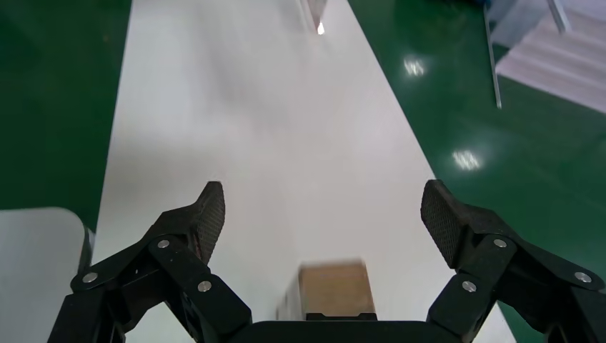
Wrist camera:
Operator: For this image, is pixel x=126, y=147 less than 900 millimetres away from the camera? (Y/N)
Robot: Y
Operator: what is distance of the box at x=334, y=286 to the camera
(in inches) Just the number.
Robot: 8.6
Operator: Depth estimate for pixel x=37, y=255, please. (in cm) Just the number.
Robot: 41.8
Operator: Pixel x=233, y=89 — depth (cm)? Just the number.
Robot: 60.6
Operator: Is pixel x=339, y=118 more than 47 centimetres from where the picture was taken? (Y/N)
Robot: Y
